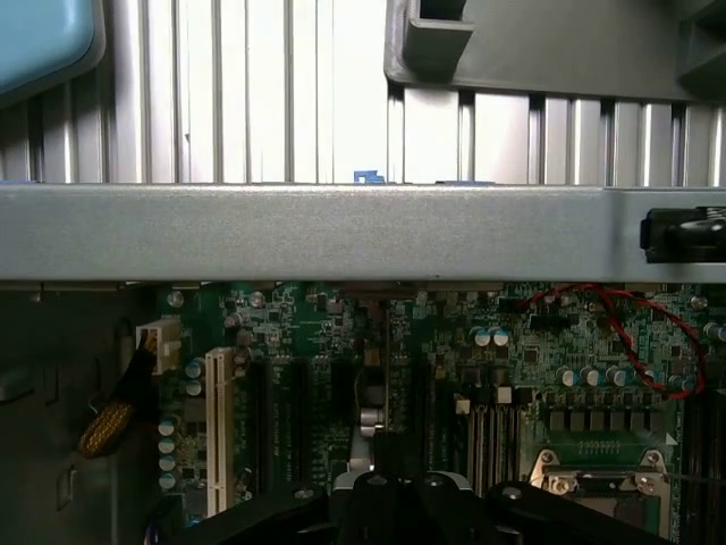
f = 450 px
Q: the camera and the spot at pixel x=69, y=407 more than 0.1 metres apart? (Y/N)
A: Y
